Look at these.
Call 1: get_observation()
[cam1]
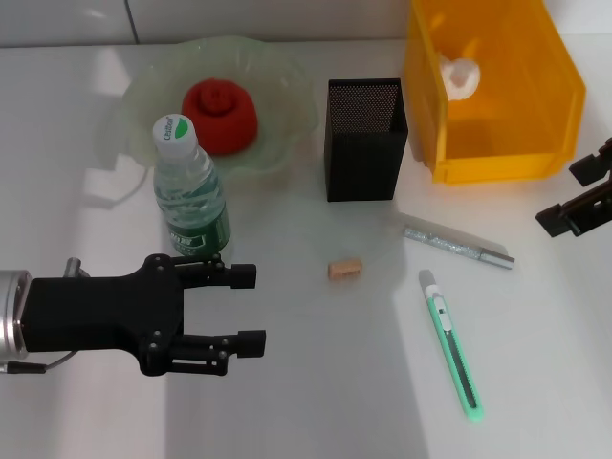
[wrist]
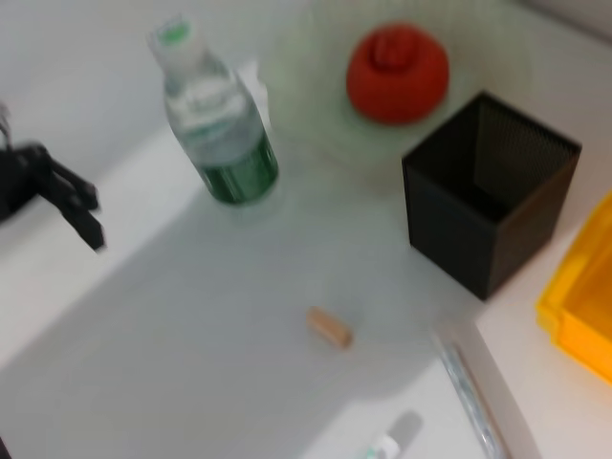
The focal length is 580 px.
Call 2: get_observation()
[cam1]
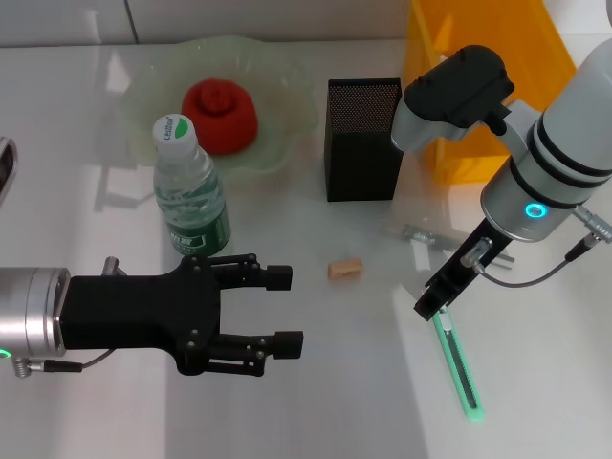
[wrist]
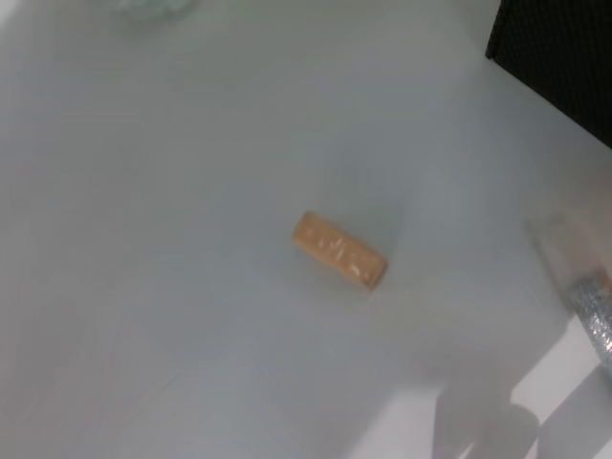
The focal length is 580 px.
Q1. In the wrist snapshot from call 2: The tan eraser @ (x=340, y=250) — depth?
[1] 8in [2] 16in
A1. 1

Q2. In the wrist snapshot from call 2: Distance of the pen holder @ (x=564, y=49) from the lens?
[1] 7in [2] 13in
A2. 1

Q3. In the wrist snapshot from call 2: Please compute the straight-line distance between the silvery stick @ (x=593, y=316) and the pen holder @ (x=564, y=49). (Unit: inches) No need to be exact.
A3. 3in

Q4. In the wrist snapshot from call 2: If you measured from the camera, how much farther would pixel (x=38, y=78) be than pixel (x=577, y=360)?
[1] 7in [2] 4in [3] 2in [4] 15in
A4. 3

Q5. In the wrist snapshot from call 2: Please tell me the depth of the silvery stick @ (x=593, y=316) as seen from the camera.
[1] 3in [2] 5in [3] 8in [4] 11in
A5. 3

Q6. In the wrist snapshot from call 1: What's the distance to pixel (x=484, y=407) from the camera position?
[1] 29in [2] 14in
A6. 2

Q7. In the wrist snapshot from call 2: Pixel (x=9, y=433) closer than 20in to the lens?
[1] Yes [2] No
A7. 1

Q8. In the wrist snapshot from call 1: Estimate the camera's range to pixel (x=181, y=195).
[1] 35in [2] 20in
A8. 2

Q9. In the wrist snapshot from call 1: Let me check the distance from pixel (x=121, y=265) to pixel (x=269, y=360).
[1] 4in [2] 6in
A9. 2

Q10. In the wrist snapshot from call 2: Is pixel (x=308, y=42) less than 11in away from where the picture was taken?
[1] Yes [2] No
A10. 1

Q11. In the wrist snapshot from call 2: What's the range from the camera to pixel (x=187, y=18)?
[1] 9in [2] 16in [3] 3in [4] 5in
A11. 1

